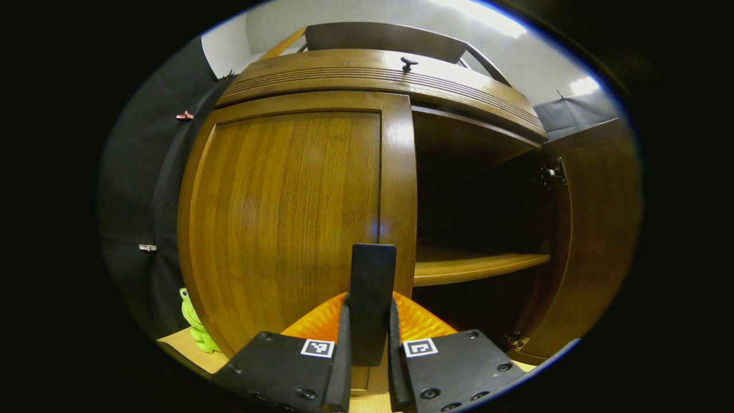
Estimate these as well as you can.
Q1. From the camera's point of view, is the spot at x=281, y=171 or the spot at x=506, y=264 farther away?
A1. the spot at x=506, y=264

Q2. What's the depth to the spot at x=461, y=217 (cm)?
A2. 53.1cm

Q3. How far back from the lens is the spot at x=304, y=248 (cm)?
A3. 15.9cm

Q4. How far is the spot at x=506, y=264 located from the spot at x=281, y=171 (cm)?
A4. 31.7cm

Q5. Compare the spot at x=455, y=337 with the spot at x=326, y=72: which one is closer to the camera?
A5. the spot at x=455, y=337

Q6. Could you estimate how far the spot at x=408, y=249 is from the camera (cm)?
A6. 16.2cm

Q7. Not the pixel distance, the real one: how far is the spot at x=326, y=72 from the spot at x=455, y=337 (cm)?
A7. 32.2cm

